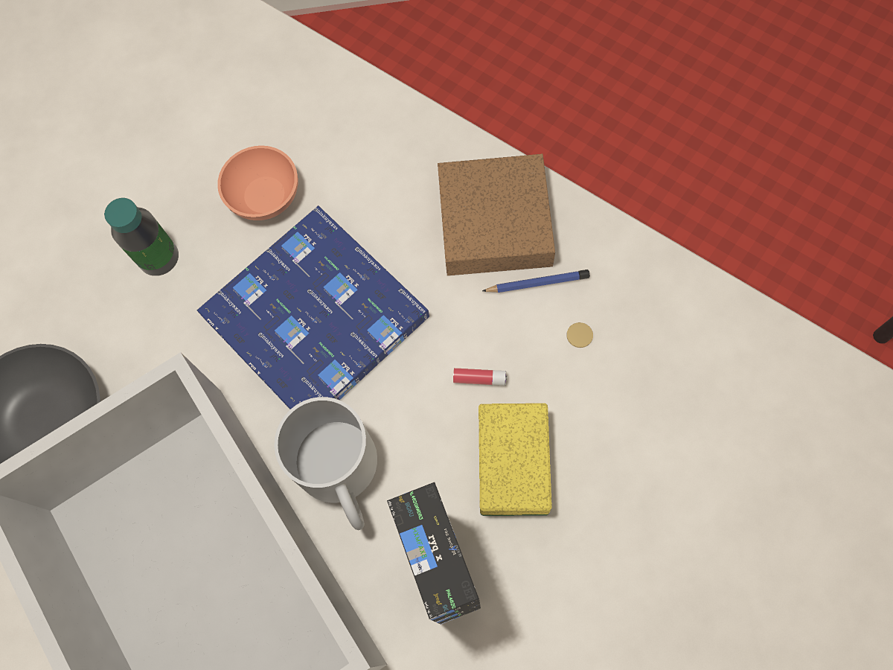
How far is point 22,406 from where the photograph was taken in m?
0.859

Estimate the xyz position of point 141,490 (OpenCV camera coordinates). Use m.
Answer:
(-0.285, 0.146, 0.828)

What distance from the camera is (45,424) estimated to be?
2.795ft

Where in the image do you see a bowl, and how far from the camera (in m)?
(41,394), 0.862 m

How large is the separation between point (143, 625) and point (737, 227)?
1.271 m

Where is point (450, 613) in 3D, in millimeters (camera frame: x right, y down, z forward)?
(3, 209, 665)

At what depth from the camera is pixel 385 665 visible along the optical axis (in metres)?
0.765

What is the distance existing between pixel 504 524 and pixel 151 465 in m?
0.335

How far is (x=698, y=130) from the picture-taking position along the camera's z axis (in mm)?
1723

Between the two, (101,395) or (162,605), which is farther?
(101,395)

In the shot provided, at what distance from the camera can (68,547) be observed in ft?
2.666

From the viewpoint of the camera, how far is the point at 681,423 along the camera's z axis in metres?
0.830

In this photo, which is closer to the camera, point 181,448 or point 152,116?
point 181,448

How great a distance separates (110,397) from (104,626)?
8.23 inches

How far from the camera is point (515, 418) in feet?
2.635

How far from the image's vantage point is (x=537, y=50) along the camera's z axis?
1800mm

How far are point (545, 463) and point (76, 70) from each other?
26.76 inches

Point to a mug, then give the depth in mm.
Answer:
(327, 452), 831 mm

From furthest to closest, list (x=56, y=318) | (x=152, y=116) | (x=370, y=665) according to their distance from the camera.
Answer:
1. (x=152, y=116)
2. (x=56, y=318)
3. (x=370, y=665)
